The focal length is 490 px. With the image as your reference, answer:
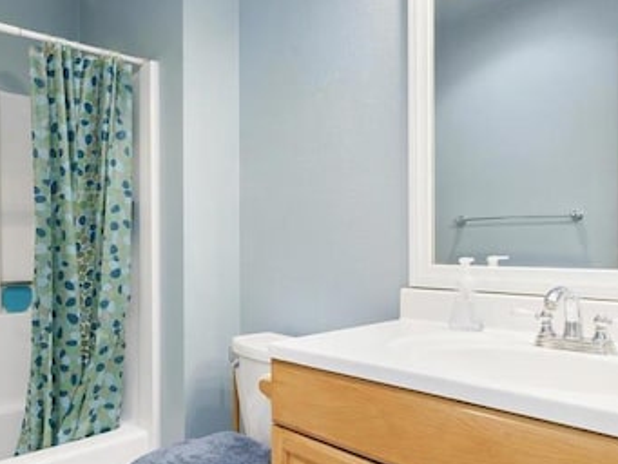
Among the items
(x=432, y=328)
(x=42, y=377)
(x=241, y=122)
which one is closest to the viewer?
(x=432, y=328)

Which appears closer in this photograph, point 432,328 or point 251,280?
point 432,328

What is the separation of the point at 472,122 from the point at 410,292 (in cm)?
49

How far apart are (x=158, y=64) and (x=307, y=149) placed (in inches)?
27.5

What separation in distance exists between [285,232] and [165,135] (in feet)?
1.99

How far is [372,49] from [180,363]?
1.25 meters

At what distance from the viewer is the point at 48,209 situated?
64.7 inches

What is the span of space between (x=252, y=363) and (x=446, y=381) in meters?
0.84

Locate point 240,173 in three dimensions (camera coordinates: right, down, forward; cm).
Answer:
(-29, -23, 196)

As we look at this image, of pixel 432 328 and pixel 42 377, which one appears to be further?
pixel 42 377

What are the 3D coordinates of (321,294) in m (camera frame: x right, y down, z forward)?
(0.03, 0.22, 1.70)

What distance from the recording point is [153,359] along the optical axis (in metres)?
1.82

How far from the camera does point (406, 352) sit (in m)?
1.11

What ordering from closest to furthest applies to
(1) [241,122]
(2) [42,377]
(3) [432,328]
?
(3) [432,328] < (2) [42,377] < (1) [241,122]

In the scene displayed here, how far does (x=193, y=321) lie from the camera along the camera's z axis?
1.78 metres

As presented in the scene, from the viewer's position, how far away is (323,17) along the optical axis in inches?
67.8

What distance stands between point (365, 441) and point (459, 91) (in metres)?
0.99

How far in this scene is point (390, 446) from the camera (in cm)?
88

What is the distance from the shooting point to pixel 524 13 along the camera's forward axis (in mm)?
1383

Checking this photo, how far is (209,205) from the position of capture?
186 centimetres

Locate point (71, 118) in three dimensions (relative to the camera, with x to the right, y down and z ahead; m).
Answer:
(-0.88, -0.42, 1.70)

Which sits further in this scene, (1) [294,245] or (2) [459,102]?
(1) [294,245]

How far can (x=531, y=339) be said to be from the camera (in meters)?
1.24
